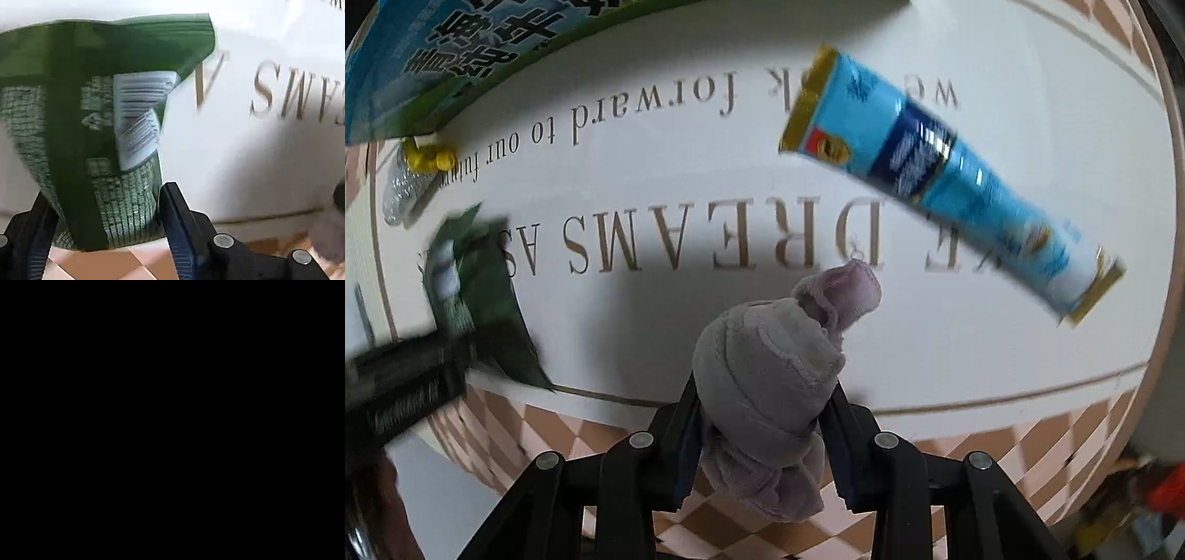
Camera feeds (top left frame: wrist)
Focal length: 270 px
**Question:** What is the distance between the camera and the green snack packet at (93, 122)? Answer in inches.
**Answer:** 3 in

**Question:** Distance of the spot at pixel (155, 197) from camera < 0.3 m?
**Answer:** Yes

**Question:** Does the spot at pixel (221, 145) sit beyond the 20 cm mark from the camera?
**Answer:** No

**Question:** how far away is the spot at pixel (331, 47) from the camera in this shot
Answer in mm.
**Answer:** 124 mm

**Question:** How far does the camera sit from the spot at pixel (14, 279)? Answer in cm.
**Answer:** 6 cm

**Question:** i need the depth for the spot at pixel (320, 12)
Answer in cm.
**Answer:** 11 cm

